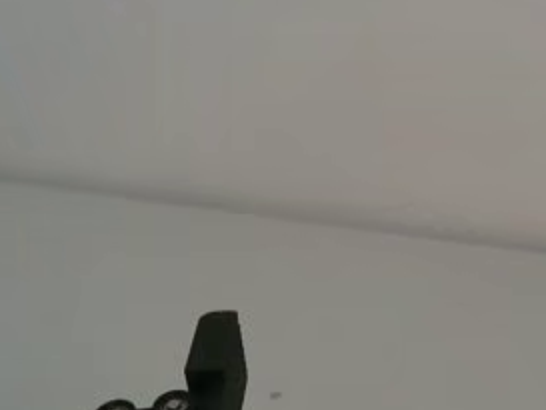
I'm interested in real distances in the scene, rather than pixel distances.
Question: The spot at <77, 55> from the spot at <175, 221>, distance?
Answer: Straight line: 11.9 centimeters.

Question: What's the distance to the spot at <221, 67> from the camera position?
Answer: I'd estimate 47.7 centimeters.

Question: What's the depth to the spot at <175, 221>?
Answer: 49.6 centimeters from the camera.

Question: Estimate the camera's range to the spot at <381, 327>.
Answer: The spot at <381, 327> sits about 39.8 centimeters away.

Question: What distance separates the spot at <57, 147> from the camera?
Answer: It's 54.9 centimeters away.

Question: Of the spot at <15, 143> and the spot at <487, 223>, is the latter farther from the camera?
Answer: no

